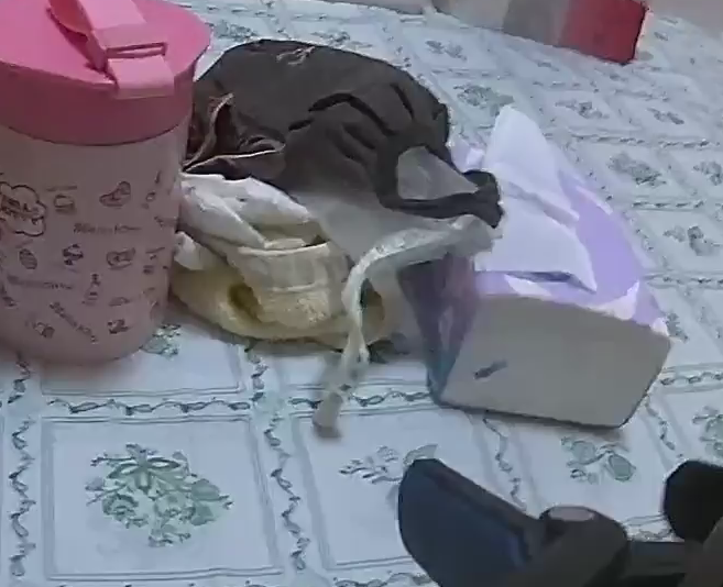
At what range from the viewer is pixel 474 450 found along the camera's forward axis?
0.353m

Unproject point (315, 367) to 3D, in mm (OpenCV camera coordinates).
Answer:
(-20, 33, 365)

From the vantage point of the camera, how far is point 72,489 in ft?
0.921

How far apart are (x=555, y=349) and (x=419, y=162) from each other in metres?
0.103

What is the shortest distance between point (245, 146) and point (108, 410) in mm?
145

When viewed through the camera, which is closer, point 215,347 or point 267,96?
point 215,347

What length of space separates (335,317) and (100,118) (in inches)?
5.79

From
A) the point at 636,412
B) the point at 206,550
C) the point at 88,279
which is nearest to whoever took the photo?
the point at 206,550

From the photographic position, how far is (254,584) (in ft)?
0.905

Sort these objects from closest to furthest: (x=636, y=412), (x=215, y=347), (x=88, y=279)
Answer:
1. (x=88, y=279)
2. (x=215, y=347)
3. (x=636, y=412)

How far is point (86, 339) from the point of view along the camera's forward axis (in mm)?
324

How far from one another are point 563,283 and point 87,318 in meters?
0.199

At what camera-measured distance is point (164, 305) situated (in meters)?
0.357

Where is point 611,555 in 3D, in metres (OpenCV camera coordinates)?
(0.031, 0.031, 0.093)

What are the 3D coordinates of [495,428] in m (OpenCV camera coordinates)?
(0.062, 0.060, 0.366)

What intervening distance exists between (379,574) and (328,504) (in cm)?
3.5

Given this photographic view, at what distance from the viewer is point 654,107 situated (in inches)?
29.10

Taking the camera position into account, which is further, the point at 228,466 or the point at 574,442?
the point at 574,442

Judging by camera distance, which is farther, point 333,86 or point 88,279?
point 333,86

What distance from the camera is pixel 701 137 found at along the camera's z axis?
2.344 ft

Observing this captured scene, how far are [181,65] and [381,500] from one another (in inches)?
7.17

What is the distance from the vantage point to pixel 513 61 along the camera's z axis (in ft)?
2.395

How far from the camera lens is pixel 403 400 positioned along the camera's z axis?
0.363 meters
